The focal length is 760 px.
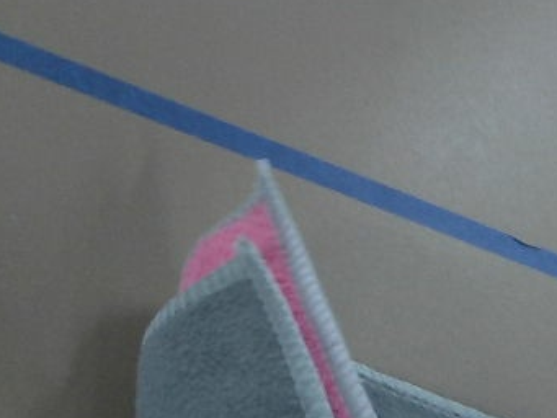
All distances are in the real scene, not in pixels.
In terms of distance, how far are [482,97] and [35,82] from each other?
0.578 feet

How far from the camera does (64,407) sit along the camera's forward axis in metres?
0.234

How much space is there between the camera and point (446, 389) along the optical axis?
0.269 metres

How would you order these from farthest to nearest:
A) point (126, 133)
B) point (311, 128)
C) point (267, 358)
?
1. point (311, 128)
2. point (126, 133)
3. point (267, 358)

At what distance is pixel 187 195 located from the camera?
265 millimetres

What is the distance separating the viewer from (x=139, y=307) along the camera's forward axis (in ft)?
0.816

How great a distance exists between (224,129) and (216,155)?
0.035 ft

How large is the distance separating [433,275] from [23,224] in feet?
0.474

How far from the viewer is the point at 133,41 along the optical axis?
0.276 metres

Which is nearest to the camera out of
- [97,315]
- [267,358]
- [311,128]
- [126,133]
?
[267,358]

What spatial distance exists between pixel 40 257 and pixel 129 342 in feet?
0.128

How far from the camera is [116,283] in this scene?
0.817ft

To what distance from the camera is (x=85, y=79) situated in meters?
0.266

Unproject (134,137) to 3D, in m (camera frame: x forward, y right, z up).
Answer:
(0.265, -0.049, 0.024)

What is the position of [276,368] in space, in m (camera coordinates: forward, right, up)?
(0.201, 0.000, -0.042)

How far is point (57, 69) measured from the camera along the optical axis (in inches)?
10.41

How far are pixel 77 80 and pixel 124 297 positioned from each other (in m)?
0.077

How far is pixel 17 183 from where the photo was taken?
250mm

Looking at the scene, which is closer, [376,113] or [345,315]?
[345,315]

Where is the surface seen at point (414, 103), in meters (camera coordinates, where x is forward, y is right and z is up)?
(0.304, 0.055, 0.043)

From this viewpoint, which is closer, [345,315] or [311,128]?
[345,315]

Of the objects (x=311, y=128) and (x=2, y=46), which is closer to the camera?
(x=2, y=46)
